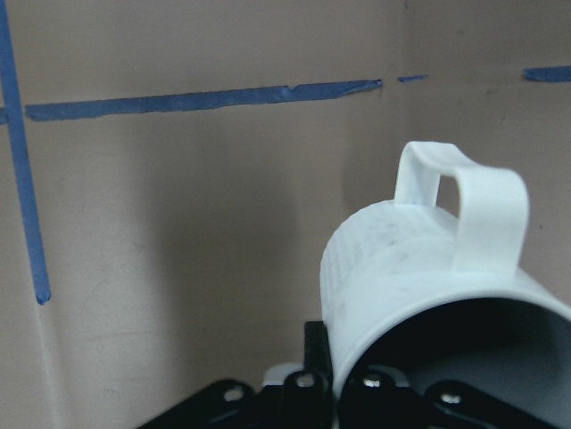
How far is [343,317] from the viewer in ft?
0.446

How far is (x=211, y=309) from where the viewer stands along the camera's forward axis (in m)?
0.263

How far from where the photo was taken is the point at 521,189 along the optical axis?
4.82 inches

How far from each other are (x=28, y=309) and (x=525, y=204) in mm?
276

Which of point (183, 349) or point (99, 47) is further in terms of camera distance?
point (183, 349)

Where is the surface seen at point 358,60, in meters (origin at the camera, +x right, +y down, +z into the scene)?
(0.041, -0.092, 0.247)

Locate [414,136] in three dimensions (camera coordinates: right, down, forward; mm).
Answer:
(77, -48, 256)

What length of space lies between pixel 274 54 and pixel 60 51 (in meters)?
0.123

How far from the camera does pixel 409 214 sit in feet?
0.580

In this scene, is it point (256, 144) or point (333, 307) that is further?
point (256, 144)

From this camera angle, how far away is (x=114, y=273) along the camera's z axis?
0.257 meters

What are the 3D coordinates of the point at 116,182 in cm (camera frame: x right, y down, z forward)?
(-10.4, -1.9, 24.9)

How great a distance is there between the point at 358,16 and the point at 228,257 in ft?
0.541

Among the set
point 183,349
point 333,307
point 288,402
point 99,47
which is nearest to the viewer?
point 288,402

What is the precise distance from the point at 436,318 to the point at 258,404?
4.47 inches

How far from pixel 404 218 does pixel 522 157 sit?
13.8 cm

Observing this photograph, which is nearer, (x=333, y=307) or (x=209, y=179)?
(x=333, y=307)

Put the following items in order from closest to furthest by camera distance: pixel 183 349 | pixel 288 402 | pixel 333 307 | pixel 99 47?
1. pixel 288 402
2. pixel 333 307
3. pixel 99 47
4. pixel 183 349

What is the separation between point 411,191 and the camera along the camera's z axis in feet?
0.623

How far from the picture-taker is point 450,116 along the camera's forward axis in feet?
0.837

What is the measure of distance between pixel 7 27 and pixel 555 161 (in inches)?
13.37

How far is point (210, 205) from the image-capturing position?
10.00 inches

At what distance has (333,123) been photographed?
0.251 m
